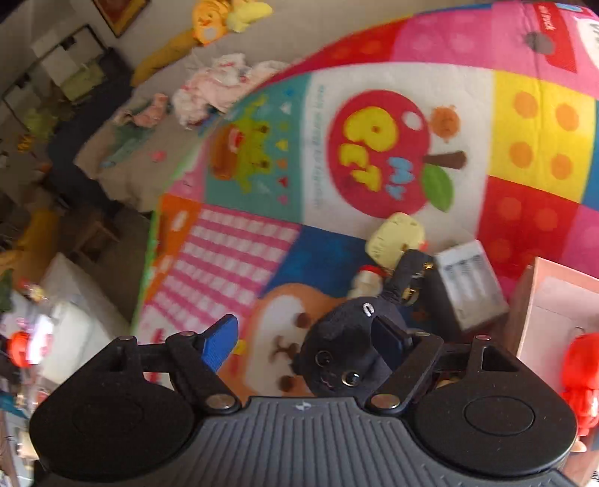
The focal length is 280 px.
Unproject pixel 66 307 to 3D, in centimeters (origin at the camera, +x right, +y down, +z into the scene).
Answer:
(-62.2, 14.4, 52.6)

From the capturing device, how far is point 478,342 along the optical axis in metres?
0.078

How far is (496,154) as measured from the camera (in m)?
0.186

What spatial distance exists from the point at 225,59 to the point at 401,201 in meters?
1.046

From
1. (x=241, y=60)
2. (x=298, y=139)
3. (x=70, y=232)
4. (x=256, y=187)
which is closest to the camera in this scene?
(x=298, y=139)

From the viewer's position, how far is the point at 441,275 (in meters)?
0.229

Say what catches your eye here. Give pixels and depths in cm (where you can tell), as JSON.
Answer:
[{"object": "grey battery case", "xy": [468, 285], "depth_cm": 21.7}, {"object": "plush", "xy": [337, 360]}, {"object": "pale yellow toy", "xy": [397, 236], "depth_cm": 25.6}]

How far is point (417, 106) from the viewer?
0.213m

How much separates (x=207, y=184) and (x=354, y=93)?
285 mm

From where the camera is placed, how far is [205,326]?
316 mm

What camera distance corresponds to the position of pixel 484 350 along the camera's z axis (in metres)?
0.073

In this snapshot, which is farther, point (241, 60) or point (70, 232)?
point (70, 232)

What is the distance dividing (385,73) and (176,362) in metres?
0.279

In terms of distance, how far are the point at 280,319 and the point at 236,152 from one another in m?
0.243

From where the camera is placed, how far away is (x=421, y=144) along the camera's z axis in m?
0.227

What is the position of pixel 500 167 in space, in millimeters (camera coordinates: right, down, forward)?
(172, -74, 190)

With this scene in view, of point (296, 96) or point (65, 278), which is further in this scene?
point (65, 278)

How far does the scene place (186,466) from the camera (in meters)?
0.036
